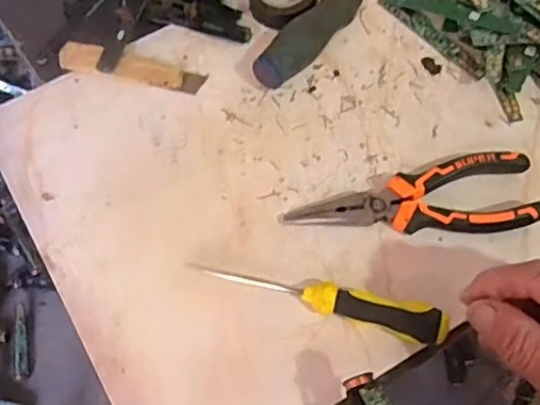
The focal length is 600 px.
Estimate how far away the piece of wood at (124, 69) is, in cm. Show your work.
Opposite edges: (58, 54), (205, 81)
Physical span ≈ 11.0 cm
Span in the image = √((205 - 58)² + (81 - 54)²) = 149 px
Depth = focal length × physical span / span in the image = 600 × 11.0 / 149 = 44.3 cm
